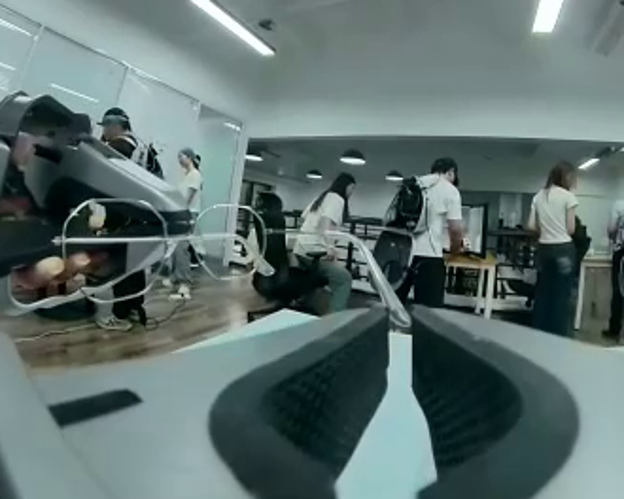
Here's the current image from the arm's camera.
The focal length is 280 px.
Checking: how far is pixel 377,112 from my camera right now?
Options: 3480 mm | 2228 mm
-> 3480 mm
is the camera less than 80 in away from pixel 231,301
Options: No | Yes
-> No
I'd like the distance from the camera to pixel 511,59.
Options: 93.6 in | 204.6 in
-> 93.6 in
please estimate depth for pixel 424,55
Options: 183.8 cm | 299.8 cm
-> 299.8 cm
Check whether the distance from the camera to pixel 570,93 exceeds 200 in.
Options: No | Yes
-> No
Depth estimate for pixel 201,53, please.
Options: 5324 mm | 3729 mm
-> 3729 mm
